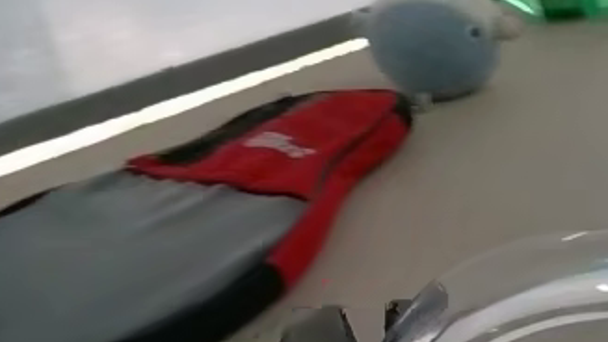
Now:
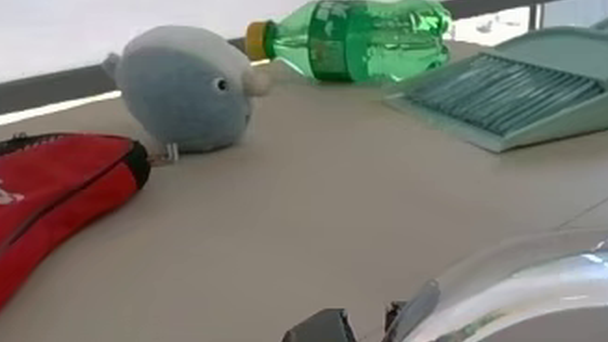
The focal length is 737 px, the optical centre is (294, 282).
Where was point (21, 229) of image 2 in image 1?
[321, 178]
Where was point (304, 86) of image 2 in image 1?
[542, 25]
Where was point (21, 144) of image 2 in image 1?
[291, 103]
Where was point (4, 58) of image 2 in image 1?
[232, 27]
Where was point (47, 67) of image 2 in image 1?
[269, 32]
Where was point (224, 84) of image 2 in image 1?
[476, 31]
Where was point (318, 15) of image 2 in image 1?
out of view
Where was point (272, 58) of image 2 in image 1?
out of view
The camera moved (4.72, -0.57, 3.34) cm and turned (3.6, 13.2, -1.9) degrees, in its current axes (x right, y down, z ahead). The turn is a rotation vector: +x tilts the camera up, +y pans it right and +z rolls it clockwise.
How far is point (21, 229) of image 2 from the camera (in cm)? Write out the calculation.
Same point in image 1: (321, 178)
Lens distortion: small
Without the rotation = (321, 178) rotated by (-3.6, -13.2, 1.9) degrees = (153, 222)
Disparity in x = 153 - 21 = 132 px
Pixels from centre = 153 - 294 = -141 px
Depth = (focal length * move right - pixels from centre * move ahead) / disparity = (737 * 4.72 - (-141) * 3.34) / 132 = (3478.64 - (-470.94)) / 132 = 3949.58 / 132 = 29.9 cm
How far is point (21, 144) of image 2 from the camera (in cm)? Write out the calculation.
Same point in image 1: (291, 103)
Lens distortion: small
Without the rotation = (291, 103) rotated by (-3.6, -13.2, 1.9) degrees = (125, 145)
Disparity in x = 125 - 21 = 104 px
Pixels from centre = 125 - 294 = -169 px
Depth = (focal length * move right - pixels from centre * move ahead) / disparity = (737 * 4.72 - (-169) * 3.34) / 104 = (3478.64 - (-564.46)) / 104 = 4043.1 / 104 = 38.9 cm
